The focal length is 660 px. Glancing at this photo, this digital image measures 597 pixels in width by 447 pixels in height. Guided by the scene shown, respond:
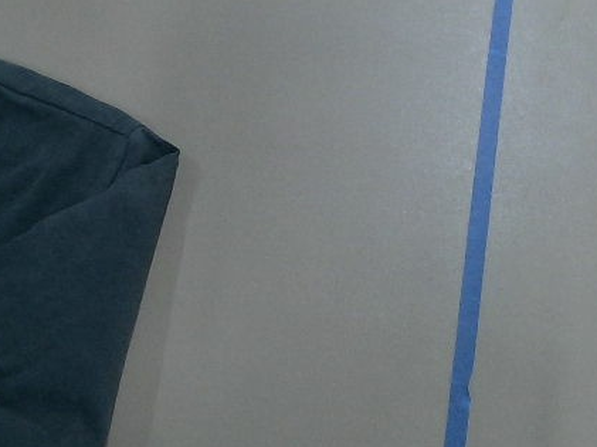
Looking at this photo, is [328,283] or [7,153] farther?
[7,153]

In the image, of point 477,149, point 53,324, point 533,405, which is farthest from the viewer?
point 477,149

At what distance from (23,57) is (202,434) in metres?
0.237

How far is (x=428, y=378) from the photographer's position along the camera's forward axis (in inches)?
12.28

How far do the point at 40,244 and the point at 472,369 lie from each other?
227 millimetres

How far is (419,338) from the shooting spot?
1.044 ft

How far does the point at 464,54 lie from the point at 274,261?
0.157 metres

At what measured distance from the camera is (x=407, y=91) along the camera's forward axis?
36.1 centimetres

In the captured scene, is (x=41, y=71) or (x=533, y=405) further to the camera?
(x=41, y=71)

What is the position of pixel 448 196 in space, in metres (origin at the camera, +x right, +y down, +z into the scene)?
(0.078, -0.014, 0.341)

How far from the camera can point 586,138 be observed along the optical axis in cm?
34.5

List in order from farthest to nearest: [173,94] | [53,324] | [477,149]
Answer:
1. [173,94]
2. [477,149]
3. [53,324]

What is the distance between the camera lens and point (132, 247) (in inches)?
13.33

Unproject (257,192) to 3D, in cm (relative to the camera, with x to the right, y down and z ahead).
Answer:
(-2.2, -1.6, 35.0)

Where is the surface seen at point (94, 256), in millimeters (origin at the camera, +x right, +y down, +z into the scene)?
(-104, 17, 337)

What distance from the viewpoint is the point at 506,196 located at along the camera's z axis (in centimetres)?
33.8

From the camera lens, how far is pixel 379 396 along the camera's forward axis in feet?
1.019

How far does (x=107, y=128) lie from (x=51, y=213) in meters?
0.054

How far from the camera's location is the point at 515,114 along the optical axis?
0.353 meters

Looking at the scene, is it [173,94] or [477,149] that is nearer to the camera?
[477,149]

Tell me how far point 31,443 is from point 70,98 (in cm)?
18.3

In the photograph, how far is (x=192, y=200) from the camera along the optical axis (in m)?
0.351

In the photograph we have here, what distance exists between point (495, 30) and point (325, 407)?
0.746ft
